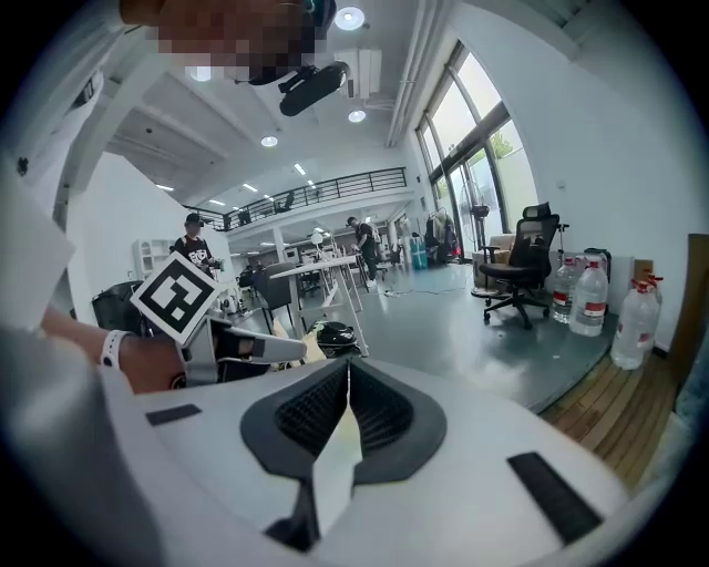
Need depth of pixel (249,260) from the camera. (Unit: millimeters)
Depth: 6814 mm.
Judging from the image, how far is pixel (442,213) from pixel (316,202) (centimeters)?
It comes to 445.3 cm.
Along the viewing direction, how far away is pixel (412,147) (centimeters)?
418.7 cm or so.
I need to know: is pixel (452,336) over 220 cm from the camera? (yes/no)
No.
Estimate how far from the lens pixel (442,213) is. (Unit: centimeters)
Its depth is about 367.6 cm.
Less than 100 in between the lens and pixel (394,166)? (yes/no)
No.
